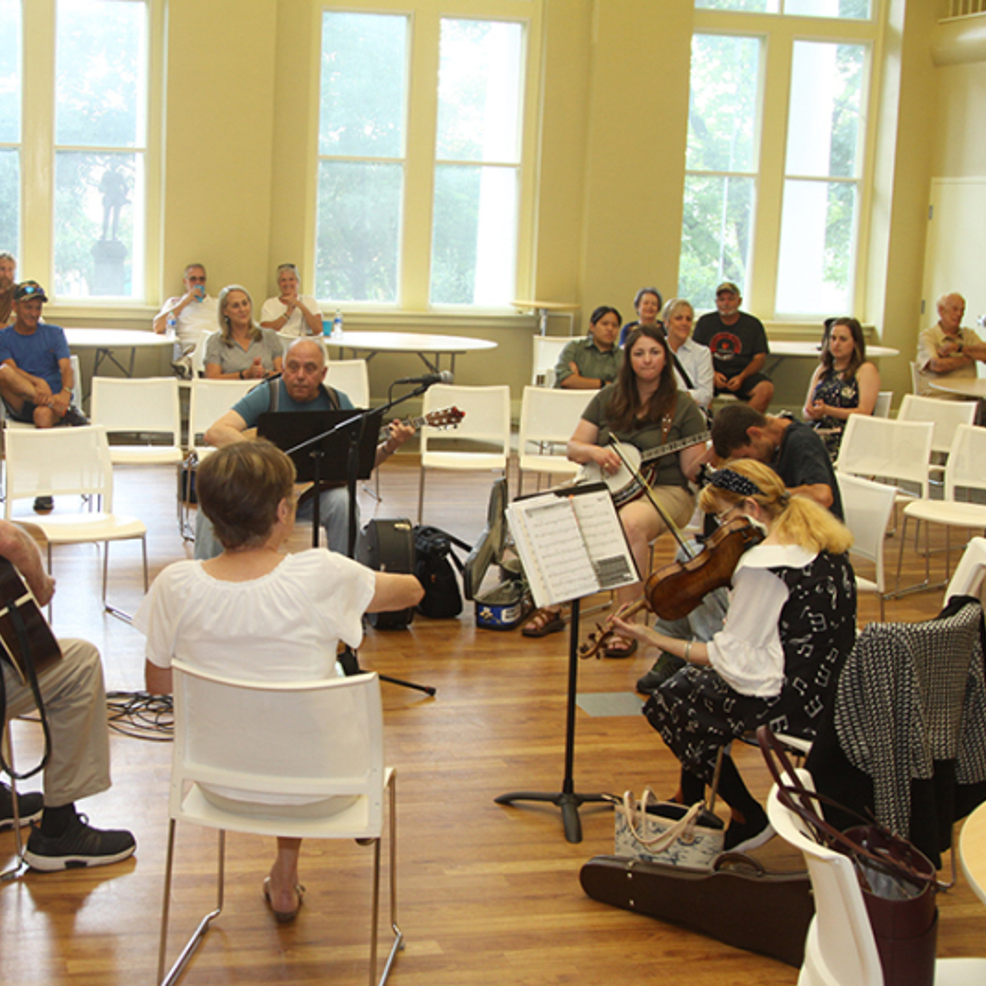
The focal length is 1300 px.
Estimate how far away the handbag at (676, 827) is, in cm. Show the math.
Edge pixels: (615, 819), (724, 836)
Actual span ≈ 26.8 cm
Span in pixels = √((724 − 615)² + (836 − 819)²) = 110 px
Distance from the camera = focal length × actual span ÷ span in pixels = 1300 × 26.8 ÷ 110 = 316.7 cm
